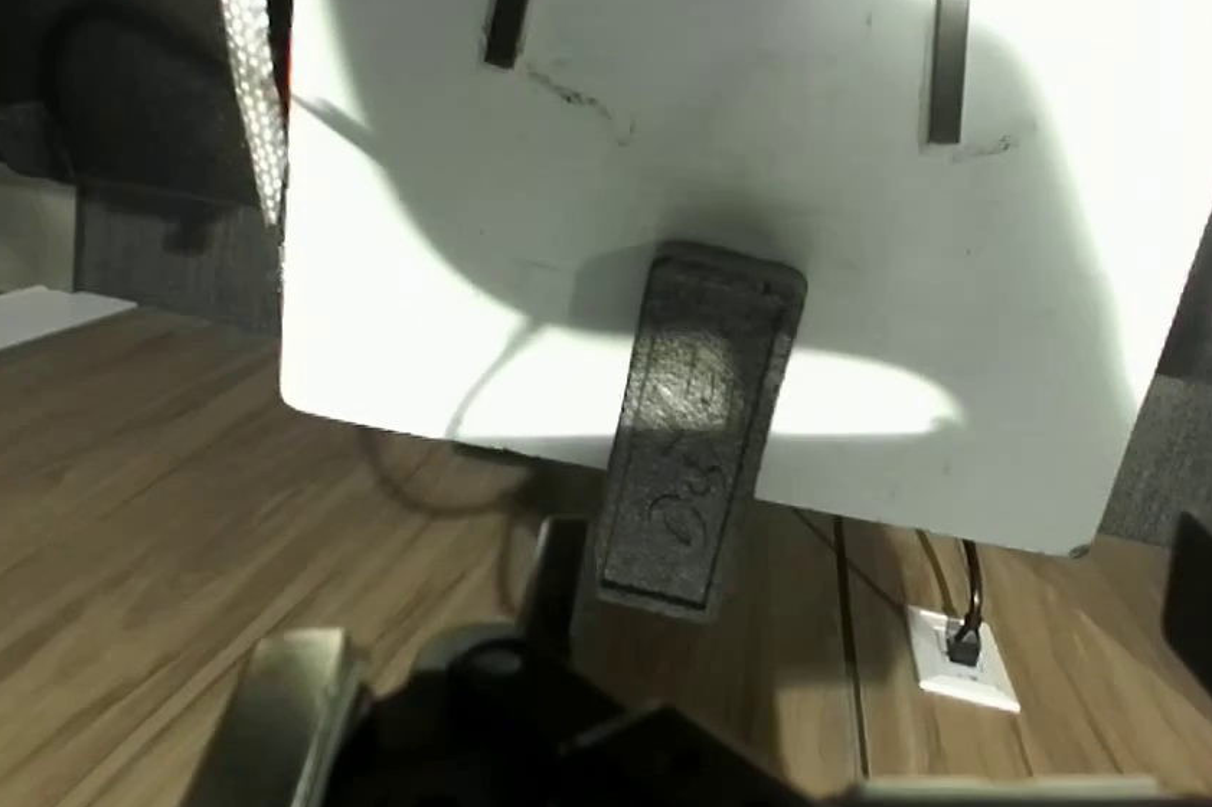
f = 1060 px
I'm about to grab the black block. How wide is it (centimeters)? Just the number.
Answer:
5.0
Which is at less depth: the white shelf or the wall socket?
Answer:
white shelf
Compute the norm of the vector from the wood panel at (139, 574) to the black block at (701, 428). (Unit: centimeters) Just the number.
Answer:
59.3
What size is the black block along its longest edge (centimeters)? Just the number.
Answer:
12.6
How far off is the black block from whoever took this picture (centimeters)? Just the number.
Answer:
35.6
